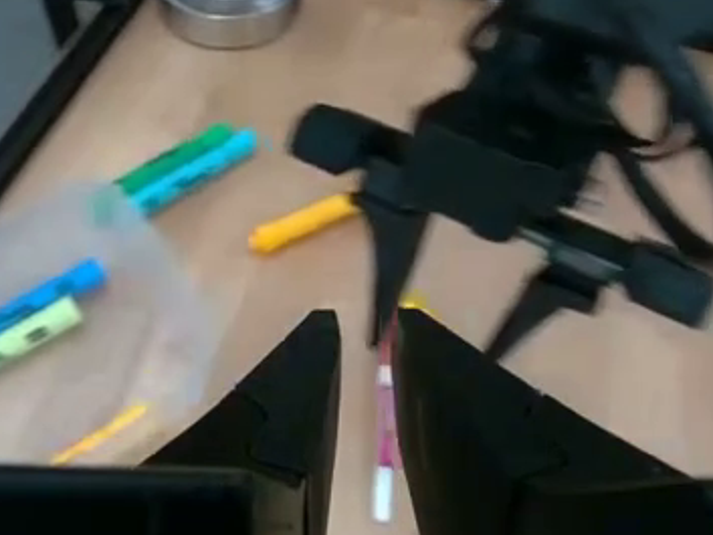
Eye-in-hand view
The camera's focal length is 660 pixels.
Suppose the blue marker @ (79, 281) gets packed so it sits right over the orange marker @ (322, 212). In the photo, does the blue marker @ (79, 281) move left or right? Format: JSON
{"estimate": "right"}

If x increases rightward in the image, is the image x of the orange marker @ (322, 212) minus the image x of the blue marker @ (79, 281) negative or positive? Format: JSON
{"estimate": "positive"}

